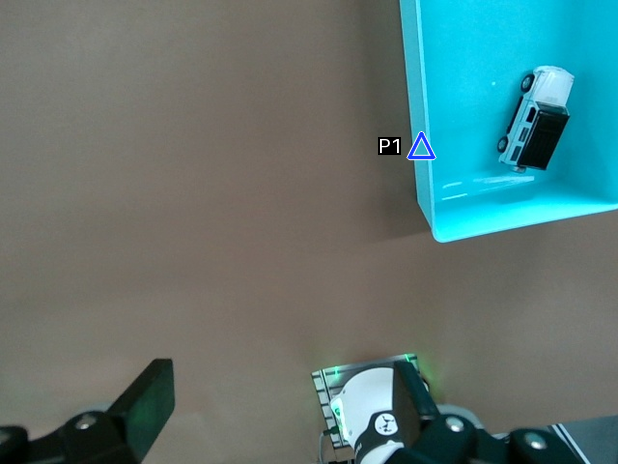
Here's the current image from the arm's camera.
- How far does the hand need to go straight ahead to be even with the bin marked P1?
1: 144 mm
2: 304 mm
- 2
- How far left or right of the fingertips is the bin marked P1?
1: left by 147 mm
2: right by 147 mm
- 2
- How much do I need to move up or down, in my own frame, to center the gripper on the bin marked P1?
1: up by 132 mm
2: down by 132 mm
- 1
